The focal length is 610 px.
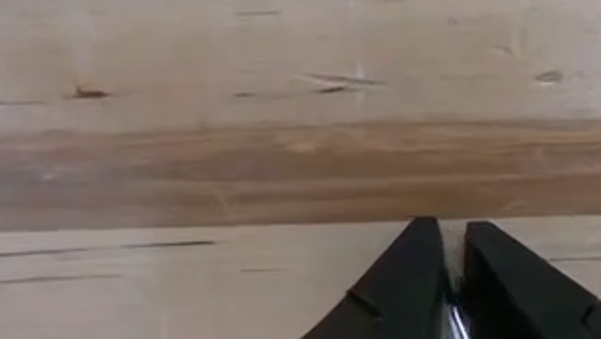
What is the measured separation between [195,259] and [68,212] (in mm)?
25

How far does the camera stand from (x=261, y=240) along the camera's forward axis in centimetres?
10.9

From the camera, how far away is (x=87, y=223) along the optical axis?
118 mm

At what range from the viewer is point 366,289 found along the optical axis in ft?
0.242

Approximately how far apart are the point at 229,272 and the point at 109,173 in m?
0.028

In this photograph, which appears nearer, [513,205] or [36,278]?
[513,205]

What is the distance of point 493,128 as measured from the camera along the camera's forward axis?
9.7cm

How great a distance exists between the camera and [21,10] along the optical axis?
0.368 feet

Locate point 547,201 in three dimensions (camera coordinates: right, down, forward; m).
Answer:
(0.041, 0.005, 0.097)

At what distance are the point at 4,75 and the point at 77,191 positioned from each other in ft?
0.079

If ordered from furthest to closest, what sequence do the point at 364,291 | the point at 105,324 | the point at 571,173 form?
the point at 105,324 > the point at 571,173 > the point at 364,291

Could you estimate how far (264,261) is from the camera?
4.33 inches

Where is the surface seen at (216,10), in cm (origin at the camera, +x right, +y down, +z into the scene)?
(-1.4, -2.7, 10.4)

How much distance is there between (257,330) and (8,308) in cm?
4.9

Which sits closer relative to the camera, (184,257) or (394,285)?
(394,285)

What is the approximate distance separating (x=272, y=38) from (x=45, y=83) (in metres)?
0.042

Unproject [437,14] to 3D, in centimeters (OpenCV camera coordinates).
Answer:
(2.2, -2.5, 9.5)

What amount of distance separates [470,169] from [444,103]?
0.012 meters

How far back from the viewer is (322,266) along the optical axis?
0.108 meters

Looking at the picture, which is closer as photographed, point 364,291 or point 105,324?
point 364,291

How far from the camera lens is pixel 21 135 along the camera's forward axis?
0.117 meters

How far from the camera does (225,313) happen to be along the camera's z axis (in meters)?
0.114

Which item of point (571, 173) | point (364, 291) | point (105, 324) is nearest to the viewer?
point (364, 291)
